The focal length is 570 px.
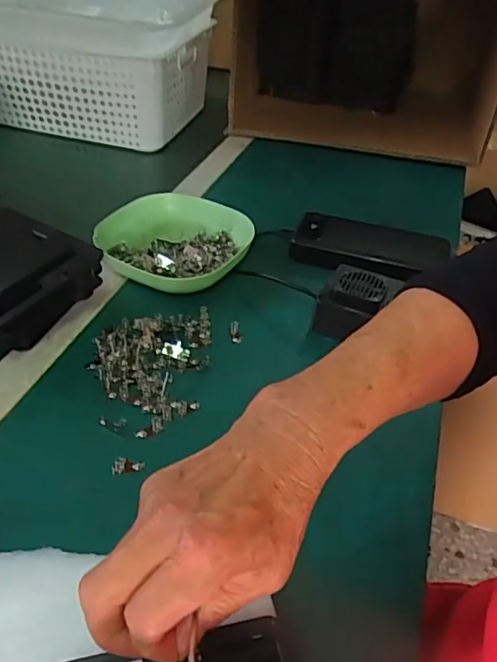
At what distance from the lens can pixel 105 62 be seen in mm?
735

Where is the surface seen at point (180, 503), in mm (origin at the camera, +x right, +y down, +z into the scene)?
(-30, 76, 243)

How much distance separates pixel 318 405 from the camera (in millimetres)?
282

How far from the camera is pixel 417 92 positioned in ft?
3.37

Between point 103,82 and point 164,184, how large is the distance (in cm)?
16.3

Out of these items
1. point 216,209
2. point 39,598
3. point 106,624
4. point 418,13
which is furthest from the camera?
point 418,13

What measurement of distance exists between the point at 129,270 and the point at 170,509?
0.32 m

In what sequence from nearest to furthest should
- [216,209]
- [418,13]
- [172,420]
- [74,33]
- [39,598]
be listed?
[39,598] → [172,420] → [216,209] → [74,33] → [418,13]

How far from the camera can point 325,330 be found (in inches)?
19.88

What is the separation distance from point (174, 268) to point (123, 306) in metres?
0.06

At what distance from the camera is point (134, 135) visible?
0.81 meters

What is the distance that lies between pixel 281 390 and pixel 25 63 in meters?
0.68

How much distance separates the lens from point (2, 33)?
29.46 inches

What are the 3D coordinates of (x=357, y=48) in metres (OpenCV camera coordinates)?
(0.167, -0.435, 0.928)

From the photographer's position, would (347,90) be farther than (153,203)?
Yes

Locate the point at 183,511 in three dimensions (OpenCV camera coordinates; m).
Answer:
(-0.028, 0.078, 0.238)

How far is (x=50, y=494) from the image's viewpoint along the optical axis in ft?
1.17

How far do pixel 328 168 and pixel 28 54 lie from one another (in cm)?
42.4

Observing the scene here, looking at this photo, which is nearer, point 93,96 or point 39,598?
point 39,598

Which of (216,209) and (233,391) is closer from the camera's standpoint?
(233,391)

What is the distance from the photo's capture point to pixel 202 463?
268 mm

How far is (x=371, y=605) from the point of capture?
1.163 ft

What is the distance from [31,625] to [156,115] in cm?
68.4
